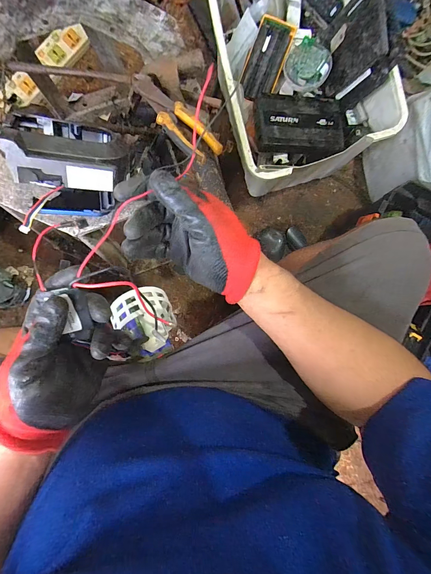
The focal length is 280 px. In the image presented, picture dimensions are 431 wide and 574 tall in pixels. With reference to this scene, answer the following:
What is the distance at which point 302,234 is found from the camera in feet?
2.636

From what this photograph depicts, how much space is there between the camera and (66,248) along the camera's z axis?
77.4 cm

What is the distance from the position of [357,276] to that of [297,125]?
38.3 centimetres

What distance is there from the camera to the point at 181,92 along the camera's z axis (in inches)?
17.28

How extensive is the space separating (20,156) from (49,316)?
0.638 ft

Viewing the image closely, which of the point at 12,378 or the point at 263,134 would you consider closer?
the point at 12,378

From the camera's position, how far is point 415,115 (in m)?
0.604

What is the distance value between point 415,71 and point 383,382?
955mm

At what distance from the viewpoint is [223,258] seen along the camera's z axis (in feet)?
0.870

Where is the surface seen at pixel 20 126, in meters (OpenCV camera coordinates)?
(-0.260, -0.214, 0.376)

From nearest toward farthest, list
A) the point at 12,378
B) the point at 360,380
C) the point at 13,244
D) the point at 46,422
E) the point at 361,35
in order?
the point at 12,378
the point at 46,422
the point at 360,380
the point at 361,35
the point at 13,244

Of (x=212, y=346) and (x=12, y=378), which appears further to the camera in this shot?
(x=212, y=346)

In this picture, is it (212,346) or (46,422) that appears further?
(212,346)

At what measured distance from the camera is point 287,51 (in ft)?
1.931

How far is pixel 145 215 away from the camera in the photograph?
11.03 inches

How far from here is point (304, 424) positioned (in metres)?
0.361

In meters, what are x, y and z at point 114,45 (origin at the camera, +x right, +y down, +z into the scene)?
(-0.264, -0.633, 0.737)

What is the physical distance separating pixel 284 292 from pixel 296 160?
491 mm

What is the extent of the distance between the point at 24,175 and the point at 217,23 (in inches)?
18.95

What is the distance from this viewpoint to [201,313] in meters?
0.812

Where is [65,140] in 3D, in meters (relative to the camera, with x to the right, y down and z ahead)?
(-0.181, -0.176, 0.339)

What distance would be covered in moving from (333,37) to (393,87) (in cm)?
16.4

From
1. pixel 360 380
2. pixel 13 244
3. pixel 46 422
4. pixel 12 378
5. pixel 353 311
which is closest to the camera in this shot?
pixel 12 378
